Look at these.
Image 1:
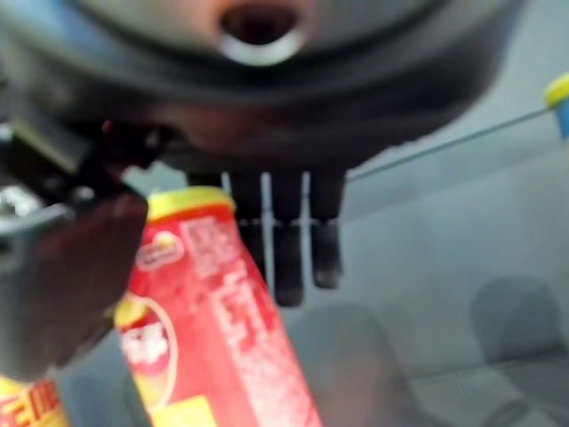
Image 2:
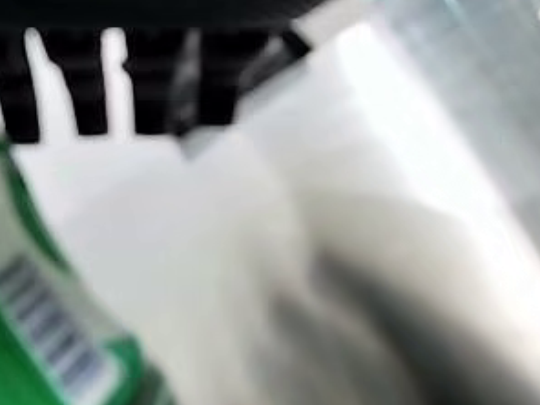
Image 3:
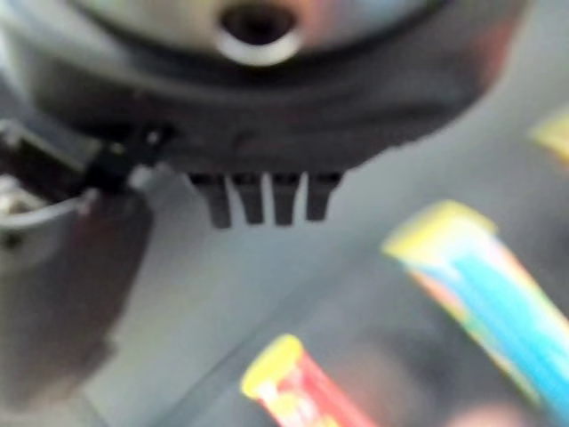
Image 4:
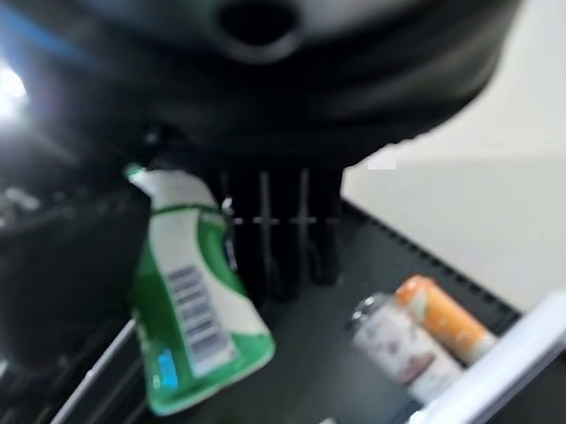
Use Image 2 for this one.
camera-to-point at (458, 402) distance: 139 mm
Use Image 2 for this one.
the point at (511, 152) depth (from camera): 186 mm
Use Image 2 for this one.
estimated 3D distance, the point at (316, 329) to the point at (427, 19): 154 mm
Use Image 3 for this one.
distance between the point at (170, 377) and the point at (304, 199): 357 mm
